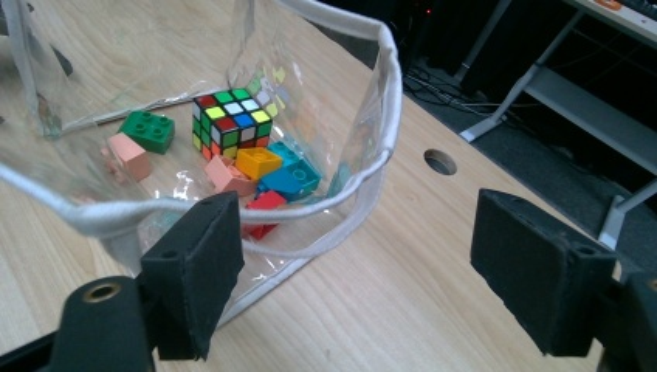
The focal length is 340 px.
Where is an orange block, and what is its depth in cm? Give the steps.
Location: (130, 155)
Edge pixels: (121, 164), (139, 146)
Apparent size = √((139 − 121)² + (164 − 146)²) = 25 px
Real size ≈ 2.2 cm
Depth = focal length × real size / apparent size = 340 × 2.2 / 25 = 29.9 cm
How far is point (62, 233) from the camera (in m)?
0.259
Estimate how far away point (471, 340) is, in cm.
29.8
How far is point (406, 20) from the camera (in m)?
1.865
